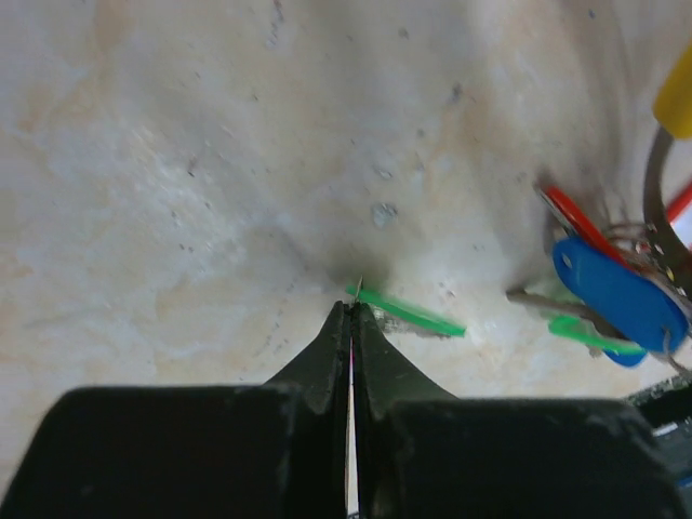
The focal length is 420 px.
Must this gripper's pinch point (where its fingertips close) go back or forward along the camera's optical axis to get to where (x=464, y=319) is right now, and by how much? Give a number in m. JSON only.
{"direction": "forward", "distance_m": 0.023}

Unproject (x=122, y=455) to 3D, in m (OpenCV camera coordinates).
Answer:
(-0.017, 0.015, 0.031)

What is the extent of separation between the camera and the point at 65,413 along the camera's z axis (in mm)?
34

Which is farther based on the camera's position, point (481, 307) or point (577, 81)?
point (481, 307)

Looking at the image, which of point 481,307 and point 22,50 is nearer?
point 22,50

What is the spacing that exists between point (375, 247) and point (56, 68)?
10.5 centimetres

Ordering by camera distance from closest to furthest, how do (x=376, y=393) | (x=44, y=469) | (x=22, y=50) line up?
1. (x=44, y=469)
2. (x=376, y=393)
3. (x=22, y=50)

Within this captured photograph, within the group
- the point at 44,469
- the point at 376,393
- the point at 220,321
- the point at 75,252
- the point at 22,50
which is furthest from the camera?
the point at 220,321

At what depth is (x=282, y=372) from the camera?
8.9 centimetres

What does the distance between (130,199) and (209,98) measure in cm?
4.1

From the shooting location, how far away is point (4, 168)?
0.397ft

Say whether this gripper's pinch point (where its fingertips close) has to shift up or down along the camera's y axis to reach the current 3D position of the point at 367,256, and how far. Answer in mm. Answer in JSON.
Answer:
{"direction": "up", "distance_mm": 20}

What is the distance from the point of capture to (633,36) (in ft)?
0.39

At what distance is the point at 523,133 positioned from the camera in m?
0.13

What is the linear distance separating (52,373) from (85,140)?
10.2 cm

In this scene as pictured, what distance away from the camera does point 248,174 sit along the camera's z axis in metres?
0.13

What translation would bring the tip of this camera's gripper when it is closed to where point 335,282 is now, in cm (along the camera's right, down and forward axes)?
(-0.7, -1.1, 0.6)

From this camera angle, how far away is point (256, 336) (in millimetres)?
166

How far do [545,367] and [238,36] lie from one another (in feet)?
0.60

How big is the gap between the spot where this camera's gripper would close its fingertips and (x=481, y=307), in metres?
0.06

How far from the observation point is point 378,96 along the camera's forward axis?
4.77 inches

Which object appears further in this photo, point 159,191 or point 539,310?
point 539,310

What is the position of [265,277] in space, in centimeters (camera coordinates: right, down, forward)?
(-3.1, 0.6, 15.1)

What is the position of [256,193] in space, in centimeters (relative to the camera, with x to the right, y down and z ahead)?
(-3.0, -2.1, 13.4)

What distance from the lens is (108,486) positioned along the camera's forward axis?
0.03m

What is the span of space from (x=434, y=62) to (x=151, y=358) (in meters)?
0.15

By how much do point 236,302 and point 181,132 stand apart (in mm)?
63
